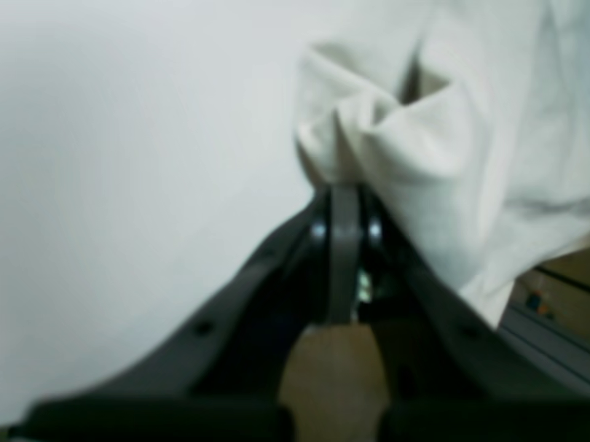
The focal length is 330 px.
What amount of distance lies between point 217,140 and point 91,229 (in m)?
0.050

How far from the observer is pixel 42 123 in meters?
0.107

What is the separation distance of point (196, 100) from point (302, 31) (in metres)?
0.043

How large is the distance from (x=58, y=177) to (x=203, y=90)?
51mm

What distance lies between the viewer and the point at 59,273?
0.388 ft

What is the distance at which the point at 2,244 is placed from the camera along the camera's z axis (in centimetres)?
11.3

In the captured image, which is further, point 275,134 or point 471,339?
point 275,134

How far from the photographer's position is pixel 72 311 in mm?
122

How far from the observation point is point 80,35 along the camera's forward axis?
10.4 centimetres

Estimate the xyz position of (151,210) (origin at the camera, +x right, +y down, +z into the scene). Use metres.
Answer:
(-0.048, -0.003, 0.119)

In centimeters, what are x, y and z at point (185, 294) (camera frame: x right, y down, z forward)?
(-4.0, 2.7, 12.9)

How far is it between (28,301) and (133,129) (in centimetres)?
6.6

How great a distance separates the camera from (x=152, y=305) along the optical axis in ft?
0.419

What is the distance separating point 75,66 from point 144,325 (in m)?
0.087

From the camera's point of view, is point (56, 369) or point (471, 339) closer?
point (471, 339)

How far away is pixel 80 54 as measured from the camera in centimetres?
10.5

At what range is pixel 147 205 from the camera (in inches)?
4.67

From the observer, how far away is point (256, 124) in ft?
0.394

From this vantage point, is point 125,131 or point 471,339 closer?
point 471,339

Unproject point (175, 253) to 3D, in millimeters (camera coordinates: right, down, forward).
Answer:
(-42, 11, 125)

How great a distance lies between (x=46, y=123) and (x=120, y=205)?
0.099 ft
